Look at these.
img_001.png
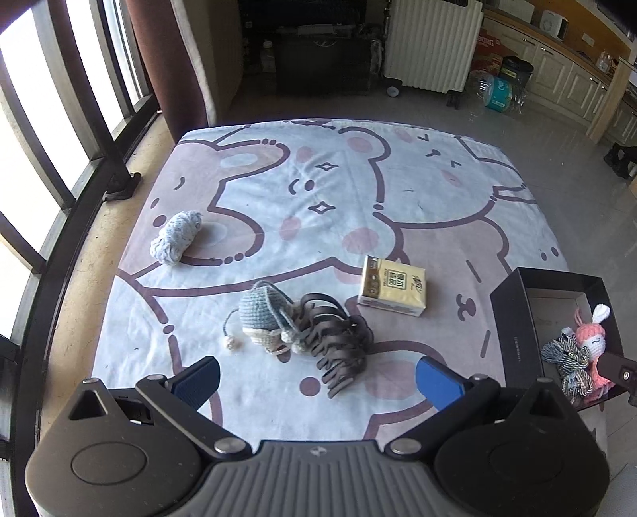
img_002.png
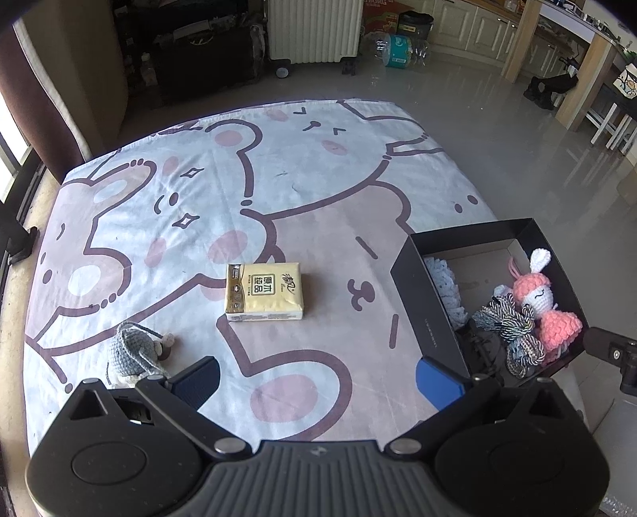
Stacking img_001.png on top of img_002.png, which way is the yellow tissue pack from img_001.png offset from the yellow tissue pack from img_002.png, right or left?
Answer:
right
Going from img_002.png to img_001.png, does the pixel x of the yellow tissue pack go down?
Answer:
no
